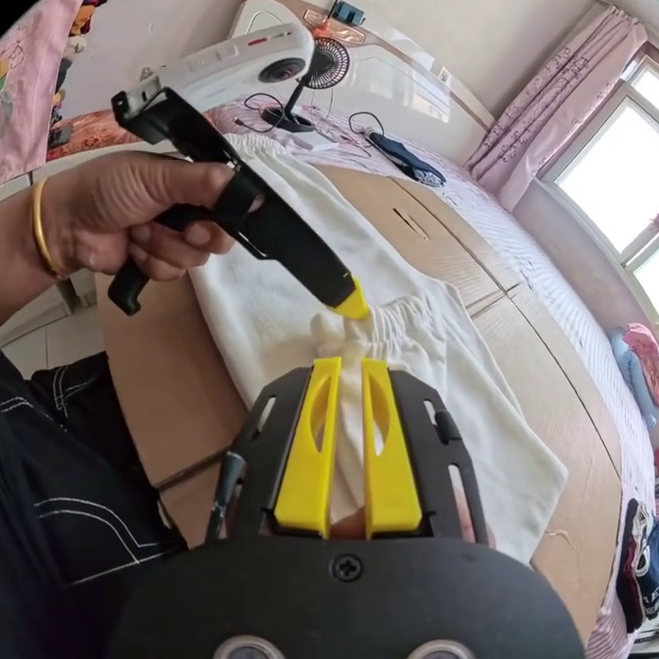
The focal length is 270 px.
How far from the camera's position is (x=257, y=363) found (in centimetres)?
29.7

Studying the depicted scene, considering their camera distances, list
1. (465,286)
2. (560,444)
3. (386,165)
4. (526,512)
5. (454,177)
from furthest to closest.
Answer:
(454,177)
(386,165)
(465,286)
(560,444)
(526,512)

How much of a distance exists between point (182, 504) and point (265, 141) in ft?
2.365

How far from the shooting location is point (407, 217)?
0.804 m

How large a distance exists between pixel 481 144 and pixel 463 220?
90.08 inches

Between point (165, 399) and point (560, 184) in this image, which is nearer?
point (165, 399)

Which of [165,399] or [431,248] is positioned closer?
[165,399]

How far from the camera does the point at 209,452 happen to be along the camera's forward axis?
24.1cm

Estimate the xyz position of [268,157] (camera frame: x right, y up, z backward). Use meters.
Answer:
(-0.141, 0.392, -0.540)

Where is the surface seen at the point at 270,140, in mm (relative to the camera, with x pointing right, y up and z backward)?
(-150, 468, -570)

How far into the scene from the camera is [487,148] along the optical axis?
2.326 metres

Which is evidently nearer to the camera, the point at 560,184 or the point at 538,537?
the point at 538,537

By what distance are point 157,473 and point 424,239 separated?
816 mm

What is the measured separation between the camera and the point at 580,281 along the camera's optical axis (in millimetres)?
2055

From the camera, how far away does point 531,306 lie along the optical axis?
2.831ft

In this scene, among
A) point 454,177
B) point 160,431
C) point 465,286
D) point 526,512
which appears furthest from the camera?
point 454,177

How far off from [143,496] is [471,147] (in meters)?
3.551

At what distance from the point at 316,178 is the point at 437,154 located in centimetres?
235.0

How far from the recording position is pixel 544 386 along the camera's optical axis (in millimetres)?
565

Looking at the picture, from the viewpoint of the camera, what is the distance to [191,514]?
0.202m

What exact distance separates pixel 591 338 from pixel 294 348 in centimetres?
215.6

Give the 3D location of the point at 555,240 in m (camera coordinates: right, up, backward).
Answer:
(2.405, 1.063, -2.183)

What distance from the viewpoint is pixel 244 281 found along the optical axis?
1.186ft
